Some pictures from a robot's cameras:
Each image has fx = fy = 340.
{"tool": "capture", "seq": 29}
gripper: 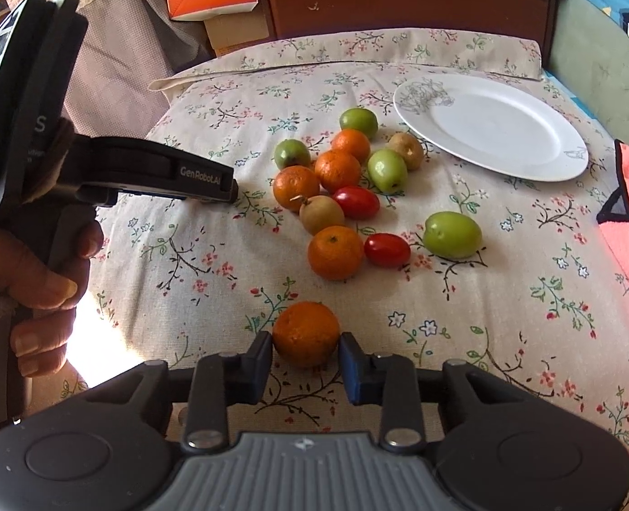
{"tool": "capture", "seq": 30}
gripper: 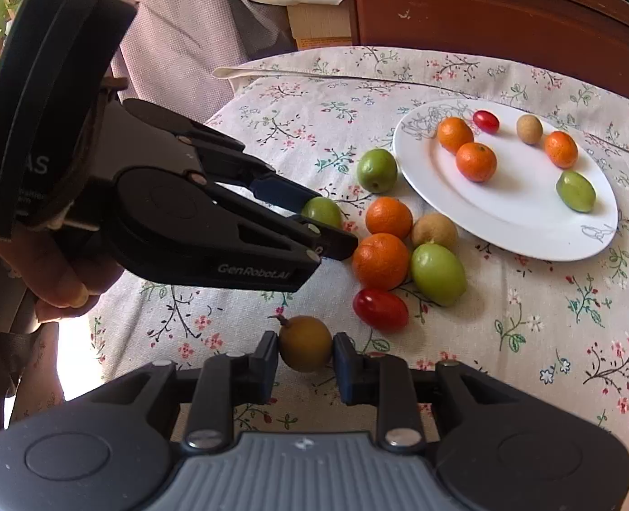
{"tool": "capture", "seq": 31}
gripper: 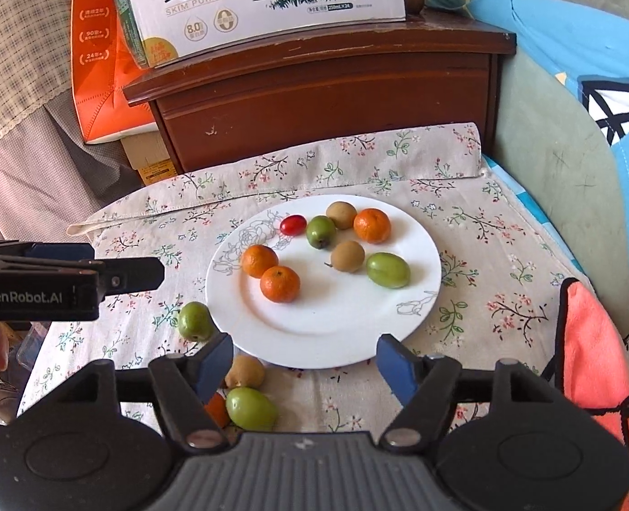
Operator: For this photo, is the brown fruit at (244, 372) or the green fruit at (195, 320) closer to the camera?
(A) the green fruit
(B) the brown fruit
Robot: B
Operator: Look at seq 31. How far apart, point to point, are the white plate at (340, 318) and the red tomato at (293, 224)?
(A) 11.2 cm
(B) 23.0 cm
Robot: A
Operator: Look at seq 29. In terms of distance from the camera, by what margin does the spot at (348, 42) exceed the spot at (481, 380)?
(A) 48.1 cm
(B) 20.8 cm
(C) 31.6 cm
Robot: C
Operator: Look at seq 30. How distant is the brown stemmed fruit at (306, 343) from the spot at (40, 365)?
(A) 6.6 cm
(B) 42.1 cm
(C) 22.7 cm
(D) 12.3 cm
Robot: C
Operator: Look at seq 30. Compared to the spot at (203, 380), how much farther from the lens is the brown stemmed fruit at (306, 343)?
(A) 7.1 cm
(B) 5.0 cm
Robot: B
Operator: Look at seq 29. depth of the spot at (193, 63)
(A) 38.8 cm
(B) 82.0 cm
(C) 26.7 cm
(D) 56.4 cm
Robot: D
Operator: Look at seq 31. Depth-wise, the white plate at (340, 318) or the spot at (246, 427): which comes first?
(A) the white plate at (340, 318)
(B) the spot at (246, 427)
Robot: B
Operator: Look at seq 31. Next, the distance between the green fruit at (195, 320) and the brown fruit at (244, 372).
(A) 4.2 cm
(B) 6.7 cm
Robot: B
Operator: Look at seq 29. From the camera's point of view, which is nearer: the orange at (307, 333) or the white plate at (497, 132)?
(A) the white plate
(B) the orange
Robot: B
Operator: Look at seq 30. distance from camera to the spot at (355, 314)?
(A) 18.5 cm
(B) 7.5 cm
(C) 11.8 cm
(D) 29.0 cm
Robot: A
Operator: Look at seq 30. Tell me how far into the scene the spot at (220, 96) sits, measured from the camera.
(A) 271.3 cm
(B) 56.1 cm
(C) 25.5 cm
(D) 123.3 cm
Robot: B
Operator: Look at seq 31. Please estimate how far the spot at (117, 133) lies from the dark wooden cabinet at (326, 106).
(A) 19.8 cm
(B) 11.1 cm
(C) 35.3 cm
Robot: C
